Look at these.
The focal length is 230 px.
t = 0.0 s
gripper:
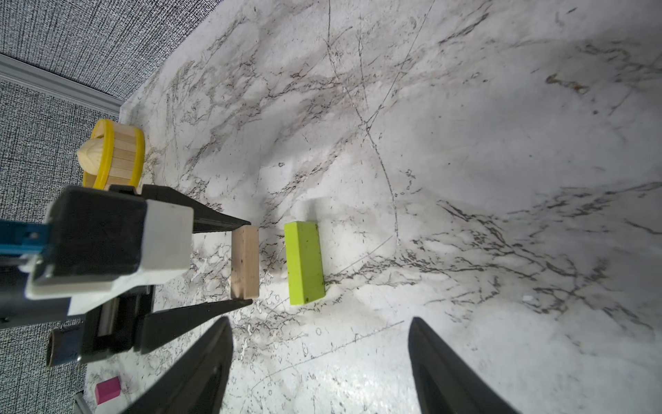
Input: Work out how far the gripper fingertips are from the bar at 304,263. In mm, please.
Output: About 88 mm.
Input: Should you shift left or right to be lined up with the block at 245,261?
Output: That's left.
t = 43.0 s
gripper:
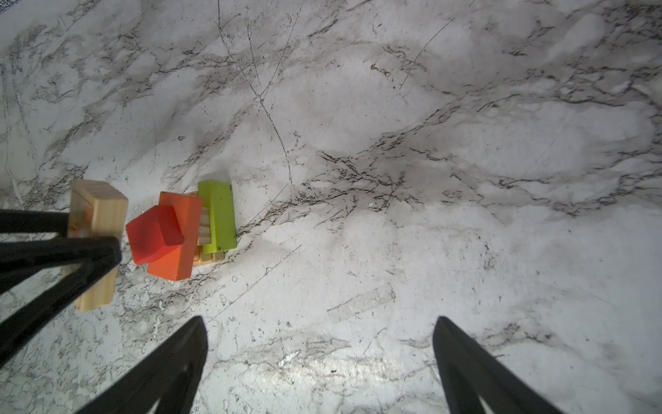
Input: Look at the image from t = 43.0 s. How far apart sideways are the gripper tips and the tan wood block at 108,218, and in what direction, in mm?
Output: My estimate is 108 mm left.
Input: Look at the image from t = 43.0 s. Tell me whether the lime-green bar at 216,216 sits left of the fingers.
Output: Yep.
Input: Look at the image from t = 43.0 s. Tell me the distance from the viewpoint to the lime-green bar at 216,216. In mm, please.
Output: Roughly 204 mm.
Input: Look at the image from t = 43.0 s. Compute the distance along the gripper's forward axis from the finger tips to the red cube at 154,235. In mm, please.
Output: About 71 mm along the axis.
